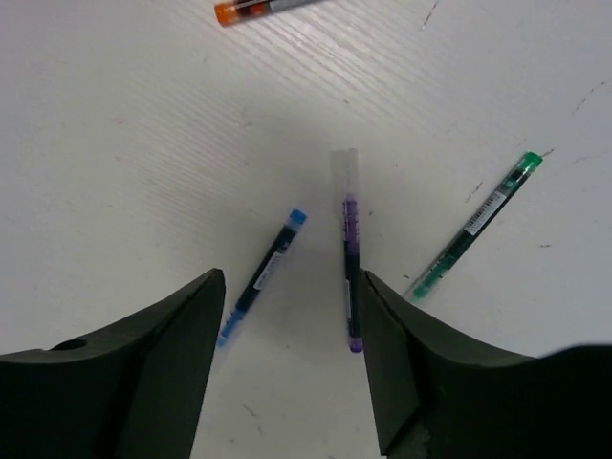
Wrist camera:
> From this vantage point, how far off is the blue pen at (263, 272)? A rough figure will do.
24 centimetres
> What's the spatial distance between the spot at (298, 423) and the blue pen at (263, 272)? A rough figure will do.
14 centimetres
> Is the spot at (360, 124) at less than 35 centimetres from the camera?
yes
